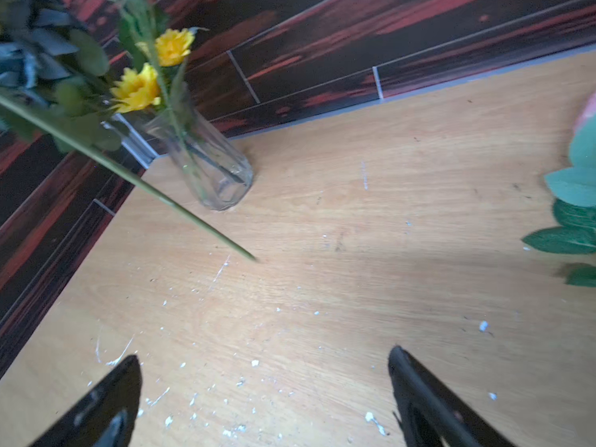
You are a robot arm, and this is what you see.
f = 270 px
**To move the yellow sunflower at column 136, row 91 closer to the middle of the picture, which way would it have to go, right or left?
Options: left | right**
right

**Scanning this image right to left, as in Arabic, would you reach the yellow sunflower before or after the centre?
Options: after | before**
after

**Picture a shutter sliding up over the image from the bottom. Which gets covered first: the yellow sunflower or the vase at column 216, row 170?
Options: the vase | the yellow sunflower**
the vase

